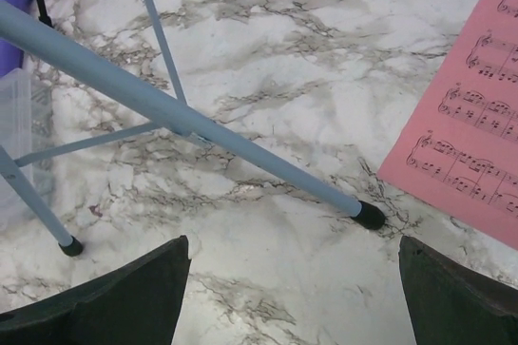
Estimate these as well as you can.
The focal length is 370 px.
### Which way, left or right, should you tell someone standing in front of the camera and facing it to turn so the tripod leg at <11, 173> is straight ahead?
Right.

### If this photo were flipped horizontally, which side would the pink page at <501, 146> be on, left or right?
Left.

